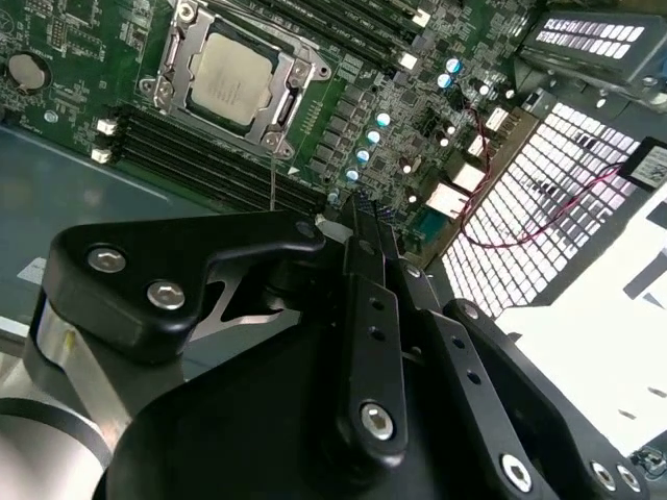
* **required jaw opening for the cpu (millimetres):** 46
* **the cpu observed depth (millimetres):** 242
